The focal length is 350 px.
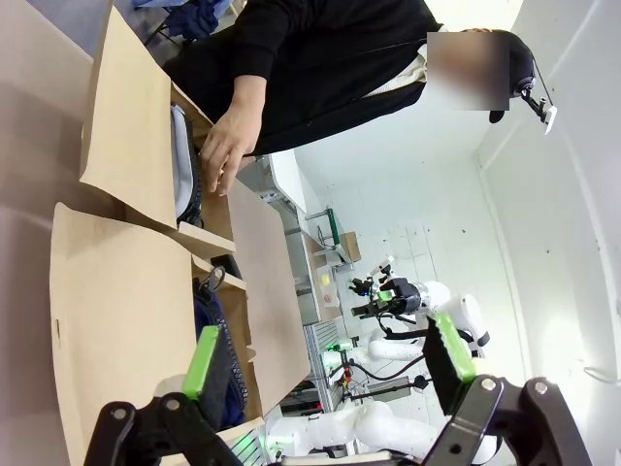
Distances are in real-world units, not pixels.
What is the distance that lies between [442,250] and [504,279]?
679mm

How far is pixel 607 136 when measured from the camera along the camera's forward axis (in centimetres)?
132.0

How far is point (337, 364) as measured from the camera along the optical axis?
2046 mm

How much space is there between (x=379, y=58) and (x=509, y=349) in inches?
123.99

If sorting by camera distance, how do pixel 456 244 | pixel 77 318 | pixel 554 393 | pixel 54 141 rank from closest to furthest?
pixel 554 393, pixel 77 318, pixel 54 141, pixel 456 244

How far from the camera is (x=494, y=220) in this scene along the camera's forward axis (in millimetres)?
3145

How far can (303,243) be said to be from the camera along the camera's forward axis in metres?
2.033

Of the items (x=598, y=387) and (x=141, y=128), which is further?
(x=598, y=387)

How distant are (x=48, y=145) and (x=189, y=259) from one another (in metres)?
0.225

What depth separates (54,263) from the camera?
23.2cm

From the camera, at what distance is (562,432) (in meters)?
0.064

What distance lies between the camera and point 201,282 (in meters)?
0.465

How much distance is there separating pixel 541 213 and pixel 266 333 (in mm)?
2356

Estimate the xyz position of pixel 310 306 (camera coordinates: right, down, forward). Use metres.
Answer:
(-0.003, 0.422, 2.152)

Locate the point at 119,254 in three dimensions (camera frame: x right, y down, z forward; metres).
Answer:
(-0.182, 0.016, 0.302)

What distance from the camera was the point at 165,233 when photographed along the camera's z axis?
416mm

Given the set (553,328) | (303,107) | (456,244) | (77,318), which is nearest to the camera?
(77,318)

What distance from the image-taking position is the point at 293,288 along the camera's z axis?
1.206 meters

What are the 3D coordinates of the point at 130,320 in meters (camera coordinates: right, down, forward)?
(-0.166, 0.076, 0.290)

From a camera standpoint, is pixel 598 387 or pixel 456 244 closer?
pixel 598 387

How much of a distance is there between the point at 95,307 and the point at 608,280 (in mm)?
2319

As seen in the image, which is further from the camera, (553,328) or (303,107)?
(553,328)

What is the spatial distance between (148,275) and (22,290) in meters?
0.135
